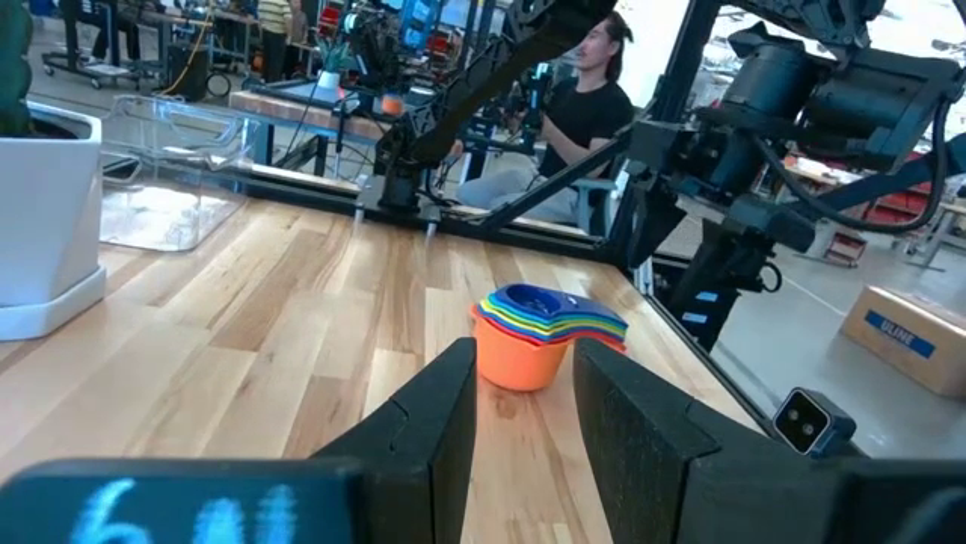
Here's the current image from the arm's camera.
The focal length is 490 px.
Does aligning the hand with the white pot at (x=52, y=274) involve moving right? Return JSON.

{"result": false}

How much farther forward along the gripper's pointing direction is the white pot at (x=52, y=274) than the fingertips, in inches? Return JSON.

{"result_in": 8.5}

